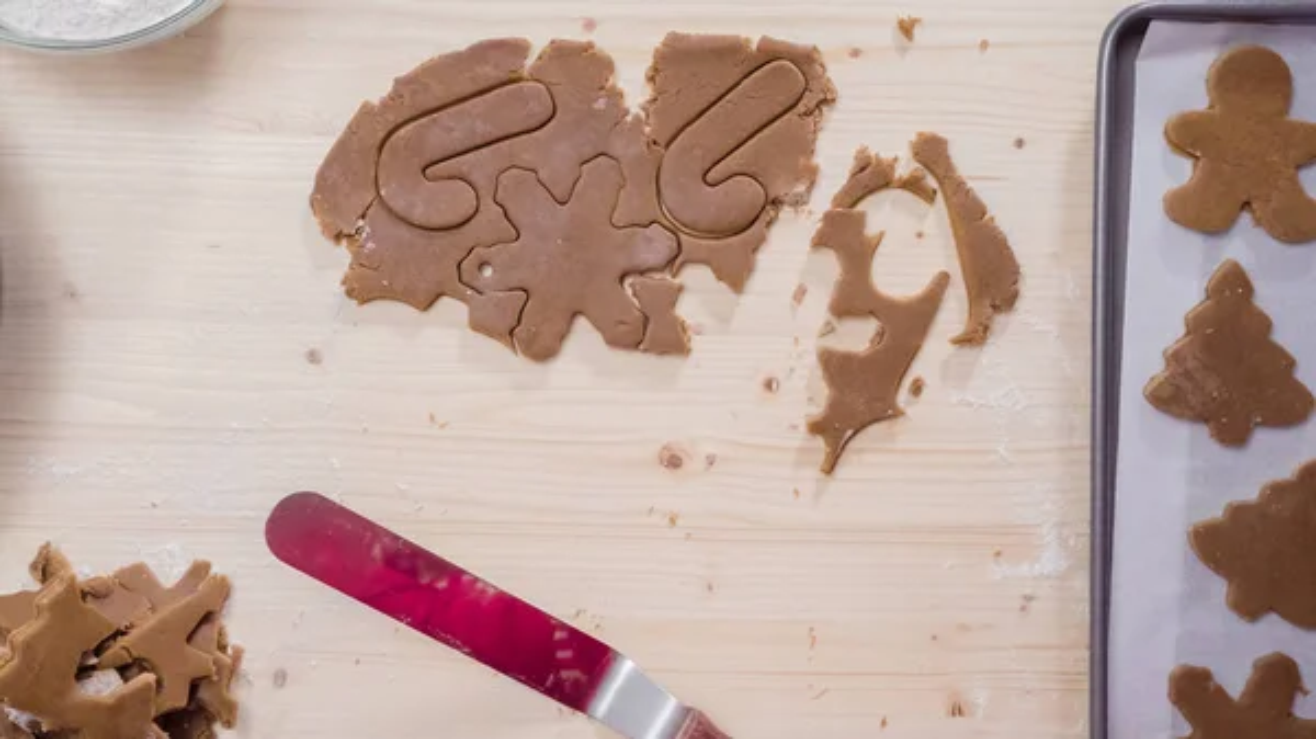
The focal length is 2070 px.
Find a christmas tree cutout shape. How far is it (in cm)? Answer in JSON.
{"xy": [1229, 367], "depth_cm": 102.7}
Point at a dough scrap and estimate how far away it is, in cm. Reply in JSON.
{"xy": [553, 134], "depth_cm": 106.4}
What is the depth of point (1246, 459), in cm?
103.0
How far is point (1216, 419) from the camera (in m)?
1.026
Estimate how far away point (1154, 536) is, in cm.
102.6
